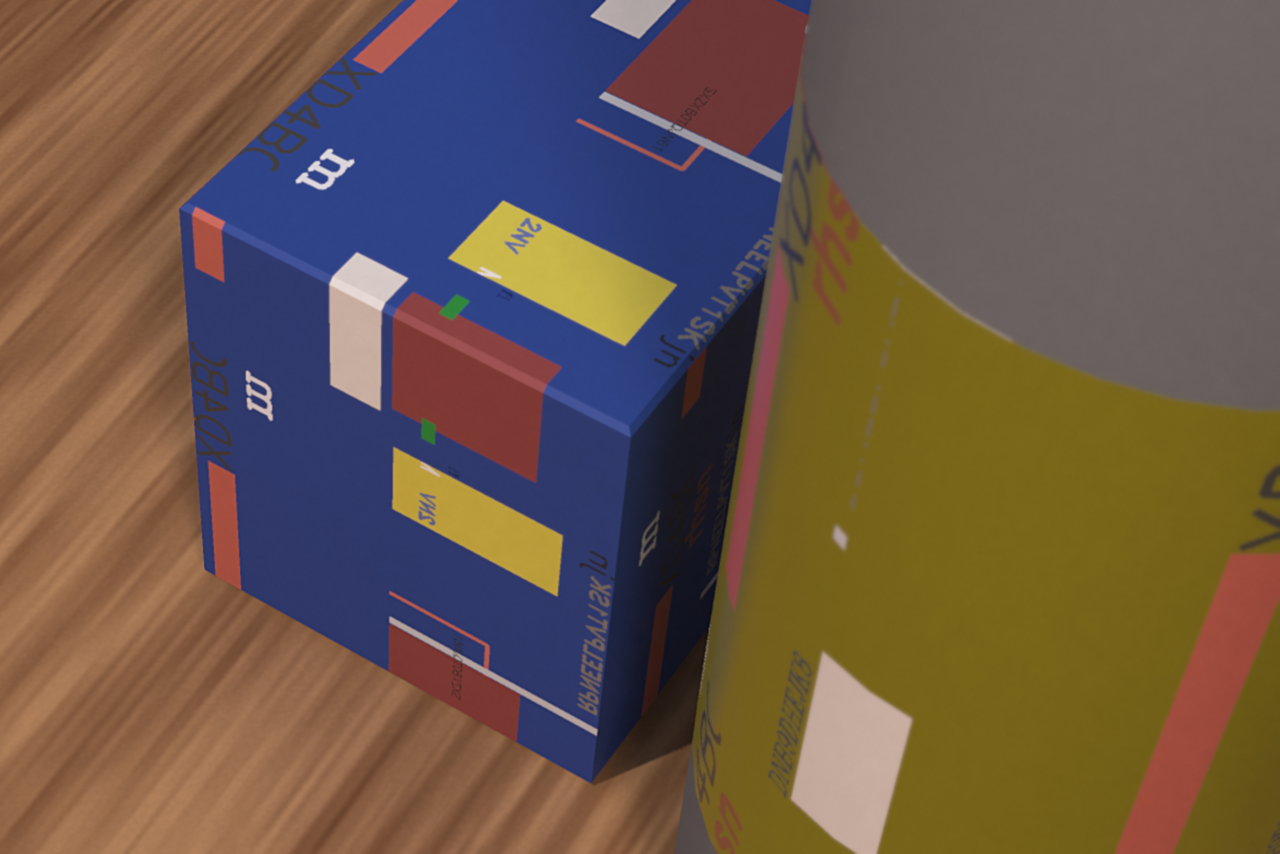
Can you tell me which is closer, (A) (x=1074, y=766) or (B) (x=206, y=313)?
(A) (x=1074, y=766)

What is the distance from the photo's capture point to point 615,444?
12.75 inches

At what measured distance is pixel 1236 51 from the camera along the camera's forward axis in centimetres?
20.1

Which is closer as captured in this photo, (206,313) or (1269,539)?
(1269,539)

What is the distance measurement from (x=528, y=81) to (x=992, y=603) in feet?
0.430

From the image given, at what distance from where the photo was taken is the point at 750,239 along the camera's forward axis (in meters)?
0.344

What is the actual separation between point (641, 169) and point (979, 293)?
12.5 cm

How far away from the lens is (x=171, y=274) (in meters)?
0.435

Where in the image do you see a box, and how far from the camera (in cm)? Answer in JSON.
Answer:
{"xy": [496, 346], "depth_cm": 32.8}

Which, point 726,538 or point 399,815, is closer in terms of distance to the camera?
point 726,538

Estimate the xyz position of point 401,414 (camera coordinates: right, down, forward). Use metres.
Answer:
(-0.030, -0.002, 0.344)

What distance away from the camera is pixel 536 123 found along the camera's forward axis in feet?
1.164

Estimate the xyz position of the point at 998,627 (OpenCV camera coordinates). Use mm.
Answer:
(34, 19, 257)

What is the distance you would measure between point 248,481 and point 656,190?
0.072 meters

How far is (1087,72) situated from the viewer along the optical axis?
0.208 metres

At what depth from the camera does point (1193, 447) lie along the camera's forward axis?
232 mm

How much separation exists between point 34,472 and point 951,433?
0.202m

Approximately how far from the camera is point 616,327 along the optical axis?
1.088 ft
